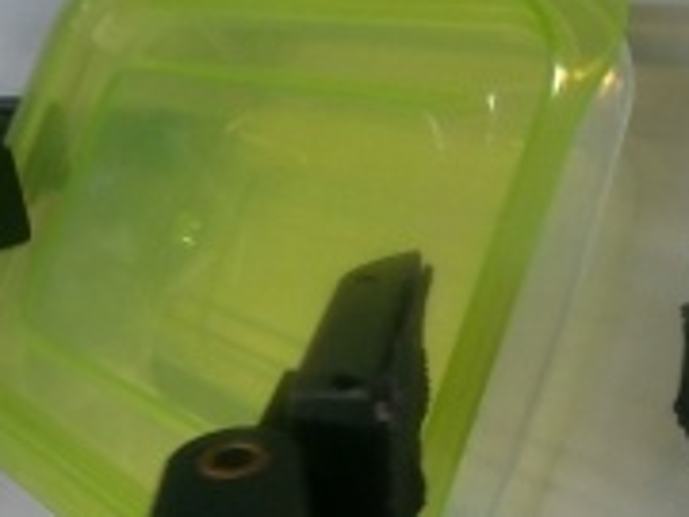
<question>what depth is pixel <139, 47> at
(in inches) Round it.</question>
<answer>8 in</answer>
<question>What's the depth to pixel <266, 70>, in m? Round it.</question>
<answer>0.20 m</answer>
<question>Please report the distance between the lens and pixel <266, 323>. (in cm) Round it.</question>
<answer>19 cm</answer>
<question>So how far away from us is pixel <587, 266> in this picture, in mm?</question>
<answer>153 mm</answer>
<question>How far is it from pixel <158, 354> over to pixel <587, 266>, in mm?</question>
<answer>101 mm</answer>
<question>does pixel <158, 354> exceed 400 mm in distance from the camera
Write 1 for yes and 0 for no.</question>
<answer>0</answer>
